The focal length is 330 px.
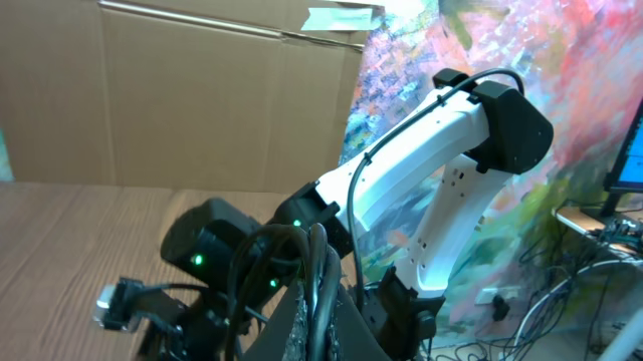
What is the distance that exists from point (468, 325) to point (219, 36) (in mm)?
1685

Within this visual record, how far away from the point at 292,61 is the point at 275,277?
63.5cm

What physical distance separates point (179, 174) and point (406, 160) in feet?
2.350

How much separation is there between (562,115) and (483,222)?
18.71 inches

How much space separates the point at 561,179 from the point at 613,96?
1.129 ft

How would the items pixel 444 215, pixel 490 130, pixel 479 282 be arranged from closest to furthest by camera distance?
pixel 490 130 → pixel 444 215 → pixel 479 282

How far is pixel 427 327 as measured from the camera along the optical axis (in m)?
0.442

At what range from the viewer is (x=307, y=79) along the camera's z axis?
2.779 ft

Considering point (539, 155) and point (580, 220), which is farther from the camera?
point (580, 220)

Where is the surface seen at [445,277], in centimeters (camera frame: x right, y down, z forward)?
(16.5, 12.9, 43.6)

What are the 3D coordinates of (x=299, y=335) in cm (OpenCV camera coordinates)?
(-0.5, 3.4, 7.1)

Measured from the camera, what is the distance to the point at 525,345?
1352mm

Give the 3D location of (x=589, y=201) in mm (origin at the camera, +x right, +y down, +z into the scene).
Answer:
(1164, 88, 1411)

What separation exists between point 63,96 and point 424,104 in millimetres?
786

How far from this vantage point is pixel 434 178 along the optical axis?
1.134 m

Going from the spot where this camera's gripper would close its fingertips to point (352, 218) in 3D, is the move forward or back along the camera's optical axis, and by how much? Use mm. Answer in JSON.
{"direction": "forward", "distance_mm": 224}

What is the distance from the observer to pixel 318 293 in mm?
81

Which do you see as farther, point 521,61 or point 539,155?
point 521,61

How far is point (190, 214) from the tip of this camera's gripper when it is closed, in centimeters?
24.2

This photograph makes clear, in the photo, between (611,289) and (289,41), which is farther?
(611,289)

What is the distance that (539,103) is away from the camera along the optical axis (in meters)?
1.109

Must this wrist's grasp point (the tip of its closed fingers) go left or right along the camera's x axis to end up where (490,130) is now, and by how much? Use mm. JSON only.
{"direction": "right", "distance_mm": 175}

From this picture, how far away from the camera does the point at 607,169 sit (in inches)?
53.12

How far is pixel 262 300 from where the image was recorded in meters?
0.321

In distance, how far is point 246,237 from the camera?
0.971 feet

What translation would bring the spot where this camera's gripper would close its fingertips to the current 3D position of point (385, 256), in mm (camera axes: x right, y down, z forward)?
(240, 254, 1152)

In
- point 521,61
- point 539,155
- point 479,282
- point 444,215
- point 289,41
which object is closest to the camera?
point 539,155
